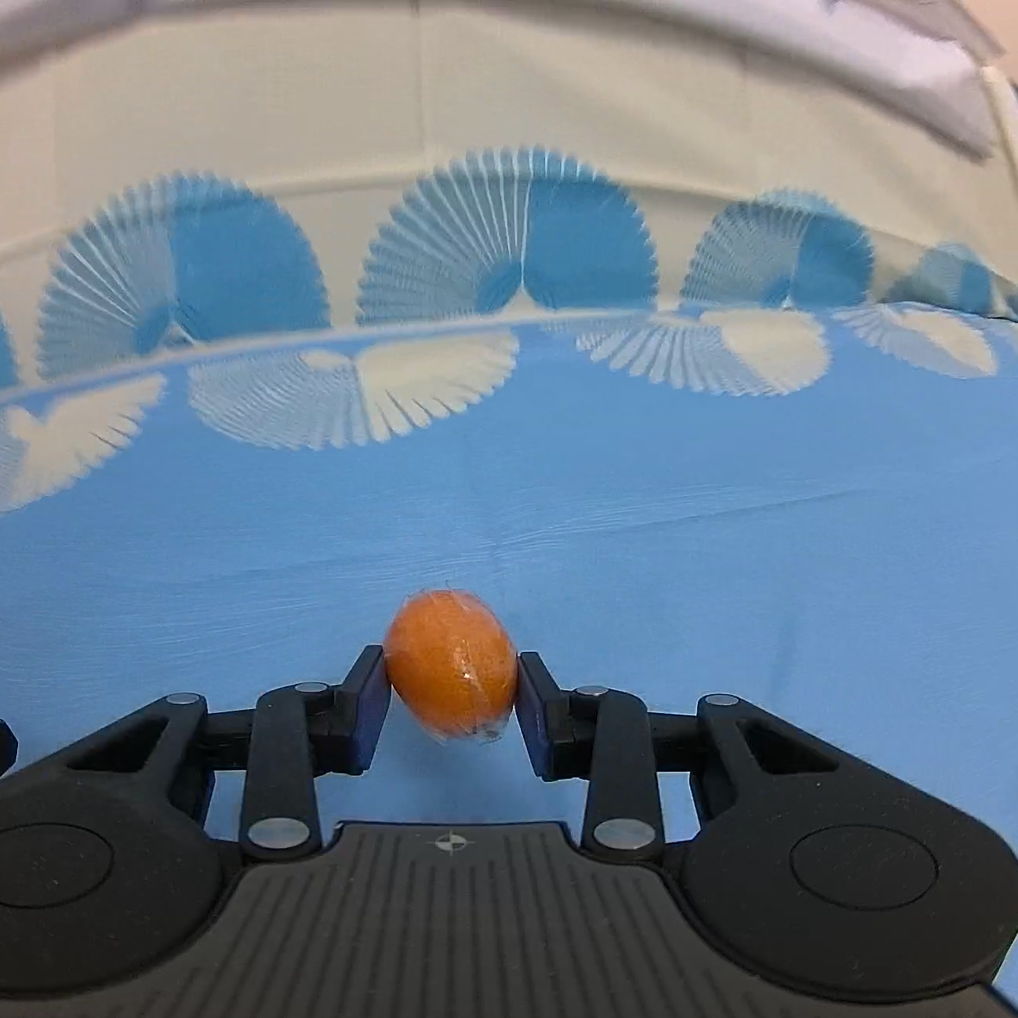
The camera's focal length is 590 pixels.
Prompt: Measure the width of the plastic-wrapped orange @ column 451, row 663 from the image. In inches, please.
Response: 1.1 in.

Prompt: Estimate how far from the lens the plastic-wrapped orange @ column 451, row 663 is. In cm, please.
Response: 12.0 cm.

